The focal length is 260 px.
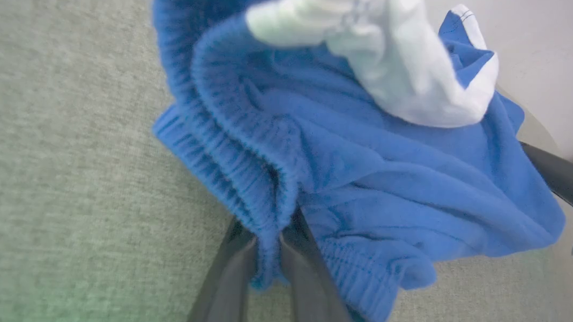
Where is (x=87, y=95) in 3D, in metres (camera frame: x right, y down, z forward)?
(-0.061, -0.020, 0.077)

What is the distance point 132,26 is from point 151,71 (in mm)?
19

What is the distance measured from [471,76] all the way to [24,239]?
0.227 metres

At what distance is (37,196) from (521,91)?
0.735 metres

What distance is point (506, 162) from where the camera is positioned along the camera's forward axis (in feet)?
0.575

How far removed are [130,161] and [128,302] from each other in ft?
0.133

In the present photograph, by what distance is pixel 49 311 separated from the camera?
61 millimetres

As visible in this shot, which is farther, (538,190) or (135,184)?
(538,190)

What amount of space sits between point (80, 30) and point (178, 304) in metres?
0.092

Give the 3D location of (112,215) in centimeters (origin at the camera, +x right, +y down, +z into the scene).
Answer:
(-5.0, 1.6, 7.3)

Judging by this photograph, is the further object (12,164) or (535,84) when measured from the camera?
(535,84)

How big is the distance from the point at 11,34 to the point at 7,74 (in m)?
0.014

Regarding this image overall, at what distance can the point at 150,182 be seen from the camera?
80mm

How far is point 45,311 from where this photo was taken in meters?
0.060

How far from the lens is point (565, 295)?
0.254 meters

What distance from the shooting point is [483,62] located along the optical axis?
7.25 inches

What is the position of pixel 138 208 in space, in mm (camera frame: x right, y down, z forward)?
(-44, 14, 76)

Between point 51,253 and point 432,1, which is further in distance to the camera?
point 432,1

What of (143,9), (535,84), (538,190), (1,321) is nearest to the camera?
(1,321)

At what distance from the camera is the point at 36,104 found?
0.070 meters

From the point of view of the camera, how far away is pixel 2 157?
0.063m

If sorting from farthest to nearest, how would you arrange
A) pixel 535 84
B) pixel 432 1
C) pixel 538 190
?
pixel 535 84
pixel 432 1
pixel 538 190

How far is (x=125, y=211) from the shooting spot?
0.245 ft
